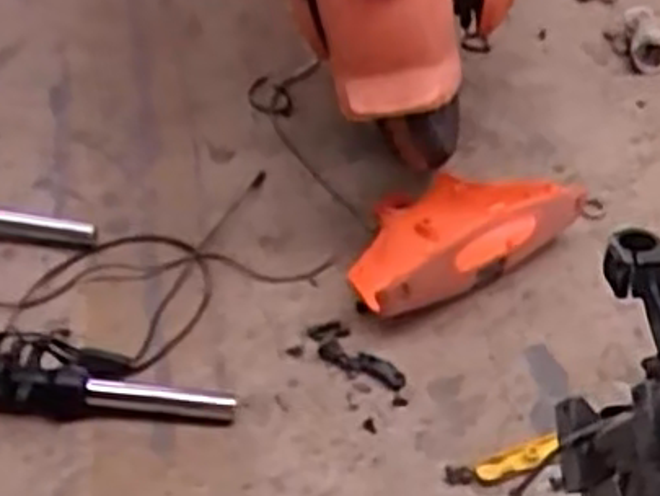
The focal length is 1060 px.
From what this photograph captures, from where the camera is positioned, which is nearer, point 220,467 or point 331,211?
point 220,467

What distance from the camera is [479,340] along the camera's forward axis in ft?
3.748

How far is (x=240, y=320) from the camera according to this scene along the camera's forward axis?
1171 millimetres

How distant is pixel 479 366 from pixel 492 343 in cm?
5.3

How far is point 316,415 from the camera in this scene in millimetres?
1059

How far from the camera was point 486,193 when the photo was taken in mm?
1210

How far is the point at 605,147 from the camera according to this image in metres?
1.385

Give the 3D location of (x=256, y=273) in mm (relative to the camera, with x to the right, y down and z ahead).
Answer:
(-83, 29, 1220)

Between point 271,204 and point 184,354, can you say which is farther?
point 271,204

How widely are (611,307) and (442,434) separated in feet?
0.924

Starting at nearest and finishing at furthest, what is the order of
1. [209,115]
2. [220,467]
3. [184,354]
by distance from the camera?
[220,467] → [184,354] → [209,115]

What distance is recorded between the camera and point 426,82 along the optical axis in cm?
106.2

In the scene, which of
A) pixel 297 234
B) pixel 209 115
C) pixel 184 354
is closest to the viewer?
pixel 184 354

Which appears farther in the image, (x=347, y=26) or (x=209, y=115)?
(x=209, y=115)

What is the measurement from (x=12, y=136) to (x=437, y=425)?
65.4cm

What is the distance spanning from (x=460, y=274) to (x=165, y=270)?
33.1 centimetres

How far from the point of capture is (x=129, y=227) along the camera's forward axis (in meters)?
1.242

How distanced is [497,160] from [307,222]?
280 mm

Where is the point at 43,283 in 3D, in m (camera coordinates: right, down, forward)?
(-0.312, 0.038, 1.181)

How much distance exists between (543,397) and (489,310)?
0.496ft

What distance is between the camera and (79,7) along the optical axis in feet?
5.076

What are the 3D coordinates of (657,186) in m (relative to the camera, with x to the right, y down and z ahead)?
(0.427, -0.079, 1.367)

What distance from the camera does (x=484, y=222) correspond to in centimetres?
114.8
